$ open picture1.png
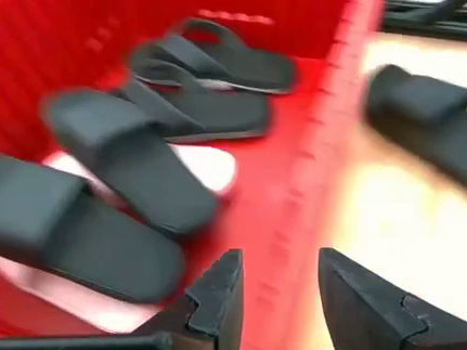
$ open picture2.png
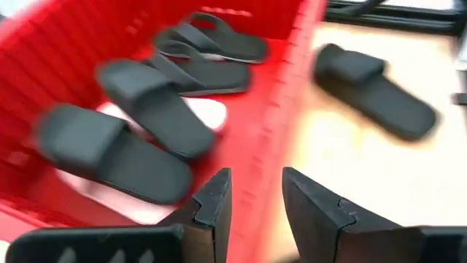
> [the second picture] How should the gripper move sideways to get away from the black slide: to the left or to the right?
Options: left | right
right
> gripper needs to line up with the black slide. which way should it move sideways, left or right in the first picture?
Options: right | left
left
